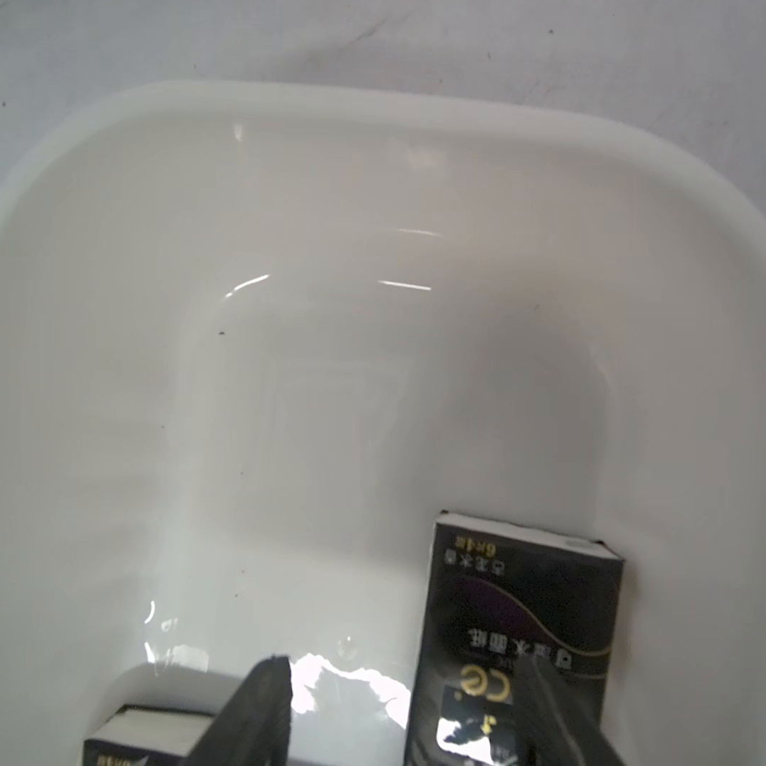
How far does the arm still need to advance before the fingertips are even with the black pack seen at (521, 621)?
about 2.2 cm
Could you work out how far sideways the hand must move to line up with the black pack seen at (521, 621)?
2.8 cm right
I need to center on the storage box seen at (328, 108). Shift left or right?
left
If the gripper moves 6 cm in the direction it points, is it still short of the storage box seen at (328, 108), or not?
nope
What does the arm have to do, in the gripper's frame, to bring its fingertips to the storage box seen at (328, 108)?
1.4 cm left; 9.5 cm up; 3.5 cm forward
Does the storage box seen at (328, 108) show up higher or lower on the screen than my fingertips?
higher
